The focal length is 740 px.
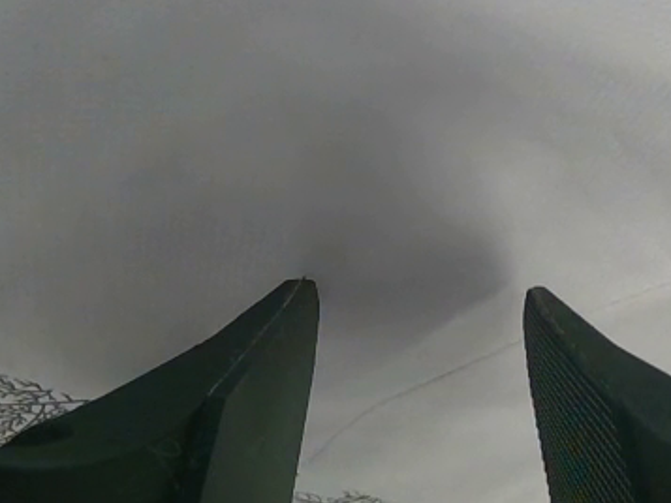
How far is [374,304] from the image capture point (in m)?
0.17

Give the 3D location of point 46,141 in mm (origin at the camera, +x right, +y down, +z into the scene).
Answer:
(-51, -20, 137)

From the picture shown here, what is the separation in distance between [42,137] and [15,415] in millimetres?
78

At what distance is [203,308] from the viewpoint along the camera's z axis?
0.539 ft

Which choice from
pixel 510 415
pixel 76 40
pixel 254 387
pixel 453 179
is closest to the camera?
pixel 254 387

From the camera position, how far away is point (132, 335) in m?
0.17

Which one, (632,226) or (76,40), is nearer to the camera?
(76,40)

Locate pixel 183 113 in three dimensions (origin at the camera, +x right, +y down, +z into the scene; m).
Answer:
(-0.027, -0.025, 0.134)

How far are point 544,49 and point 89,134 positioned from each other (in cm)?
8.3

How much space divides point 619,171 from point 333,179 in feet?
0.19

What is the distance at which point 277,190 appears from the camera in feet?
0.48

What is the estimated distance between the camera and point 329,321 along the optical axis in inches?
6.65

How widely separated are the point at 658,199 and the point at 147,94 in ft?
0.34

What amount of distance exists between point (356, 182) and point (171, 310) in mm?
51

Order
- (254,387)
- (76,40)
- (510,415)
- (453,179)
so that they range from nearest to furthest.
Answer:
(254,387), (76,40), (453,179), (510,415)

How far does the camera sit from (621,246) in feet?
0.52

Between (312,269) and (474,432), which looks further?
(474,432)

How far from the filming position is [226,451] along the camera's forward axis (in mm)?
88

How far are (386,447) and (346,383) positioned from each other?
1.14 inches

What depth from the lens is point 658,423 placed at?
2.99 inches

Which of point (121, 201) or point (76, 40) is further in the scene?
point (121, 201)

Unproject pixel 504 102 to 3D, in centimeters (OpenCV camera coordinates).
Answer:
(3.2, -2.8, 13.4)

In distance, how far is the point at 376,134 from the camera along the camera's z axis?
0.14m
